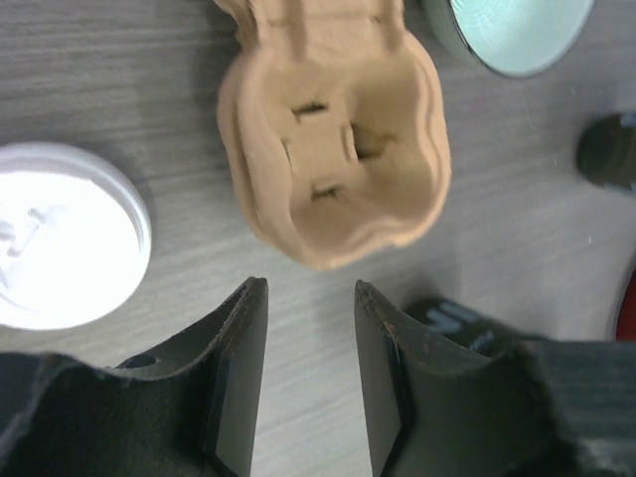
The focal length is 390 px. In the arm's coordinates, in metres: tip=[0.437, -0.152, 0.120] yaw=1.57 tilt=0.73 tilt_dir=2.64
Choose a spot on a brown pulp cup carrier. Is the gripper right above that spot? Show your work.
Brown pulp cup carrier: pixel (332, 123)
Going straight down, the gripper lands at: (246, 231)
Error right in the picture ≈ 0.043 m
Error up in the picture ≈ 0.063 m
Picture right, in the arm's axes = (cos(yaw), sin(yaw)) = (cos(1.57), sin(1.57)) = (0.001, 1.000)
Picture up, in the arm's axes = (-sin(yaw), cos(yaw)) = (-1.000, 0.001)
Move = error right · picture right + error up · picture up = 0.043 · (0.001, 1.000) + 0.063 · (-1.000, 0.001) = (-0.063, 0.043) m
New position = tip + move = (0.437, -0.152) + (-0.063, 0.043) = (0.374, -0.109) m
Distance to move = √((-0.063)² + 0.043²) = 0.076 m
Lined up (within 0.02 m)? 0.076 ≥ 0.02, so no
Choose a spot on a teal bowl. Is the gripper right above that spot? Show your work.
Teal bowl: pixel (518, 37)
Going straight down, the gripper lands at: (246, 231)
Error right in the picture ≈ 0.161 m
Error up in the picture ≈ 0.115 m
Picture right, in the arm's axes = (cos(yaw), sin(yaw)) = (cos(1.57), sin(1.57)) = (0.001, 1.000)
Picture up, in the arm's axes = (-sin(yaw), cos(yaw)) = (-1.000, 0.001)
Move = error right · picture right + error up · picture up = 0.161 · (0.001, 1.000) + 0.115 · (-1.000, 0.001) = (-0.115, 0.161) m
New position = tip + move = (0.437, -0.152) + (-0.115, 0.161) = (0.322, 0.009) m
Distance to move = √((-0.115)² + 0.161²) = 0.198 m
Lined up (within 0.02 m)? 0.198 ≥ 0.02, so no
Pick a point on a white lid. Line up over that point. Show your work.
White lid: pixel (74, 218)
Going straight down, the gripper lands at: (246, 231)
Error right in the picture ≈ -0.085 m
Error up in the picture ≈ 0.021 m
Picture right, in the arm's axes = (cos(yaw), sin(yaw)) = (cos(1.57), sin(1.57)) = (0.001, 1.000)
Picture up, in the arm's axes = (-sin(yaw), cos(yaw)) = (-1.000, 0.001)
Move = error right · picture right + error up · picture up = -0.085 · (0.001, 1.000) + 0.021 · (-1.000, 0.001) = (-0.021, -0.085) m
New position = tip + move = (0.437, -0.152) + (-0.021, -0.085) = (0.416, -0.237) m
Distance to move = √((-0.021)² + (-0.085)²) = 0.088 m
Lined up to begin with (within 0.02 m)? 0.088 ≥ 0.02, so no
